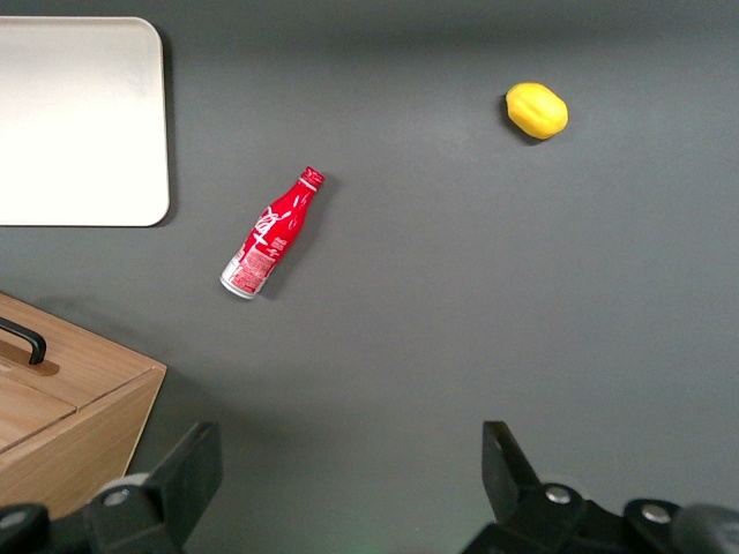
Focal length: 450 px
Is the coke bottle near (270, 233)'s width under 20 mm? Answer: no
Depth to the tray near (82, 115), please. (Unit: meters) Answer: 0.595 m
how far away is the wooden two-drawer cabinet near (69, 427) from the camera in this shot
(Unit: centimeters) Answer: 44.7 cm
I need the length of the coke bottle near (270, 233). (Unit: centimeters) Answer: 19.1 cm
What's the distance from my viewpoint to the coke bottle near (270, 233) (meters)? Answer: 0.559 m
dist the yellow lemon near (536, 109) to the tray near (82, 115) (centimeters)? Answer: 59.7 cm
